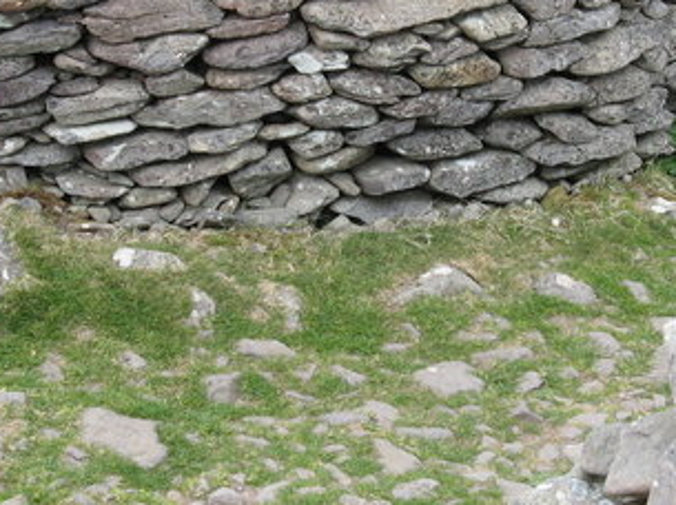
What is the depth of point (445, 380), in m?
7.539
